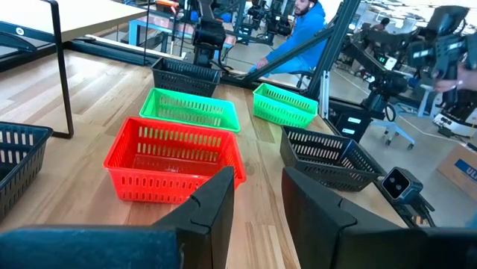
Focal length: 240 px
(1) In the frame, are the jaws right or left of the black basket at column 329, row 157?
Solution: left
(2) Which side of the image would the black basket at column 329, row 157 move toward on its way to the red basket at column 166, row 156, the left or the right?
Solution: left
